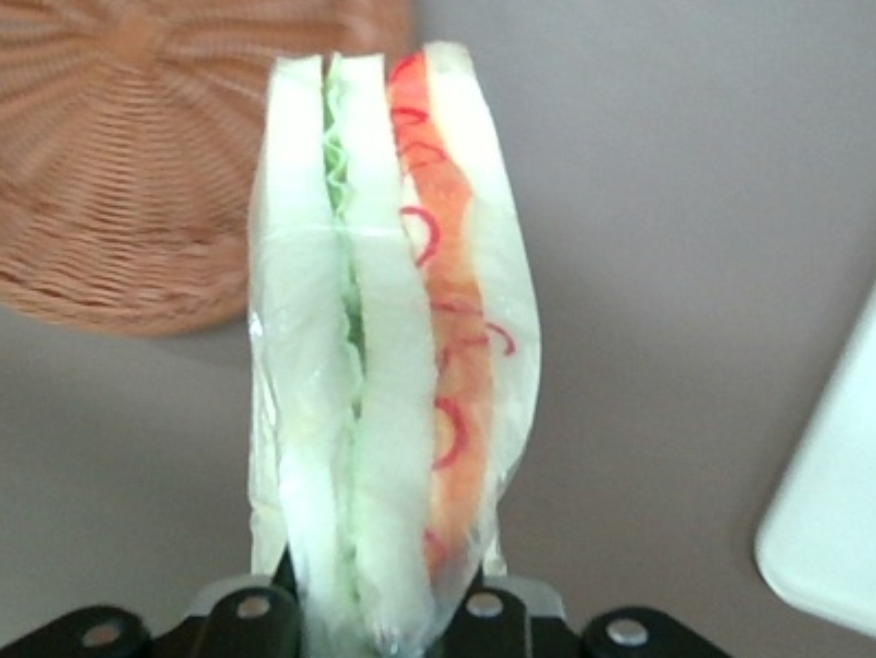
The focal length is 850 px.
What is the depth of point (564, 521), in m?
0.483
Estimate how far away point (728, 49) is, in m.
0.426
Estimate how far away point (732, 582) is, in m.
0.480
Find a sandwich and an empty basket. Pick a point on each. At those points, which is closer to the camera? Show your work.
Sandwich: at (385, 361), depth ≈ 14.0 cm
Empty basket: at (81, 12), depth ≈ 44.0 cm
Compare the depths: 14.0 < 44.0
Answer: sandwich
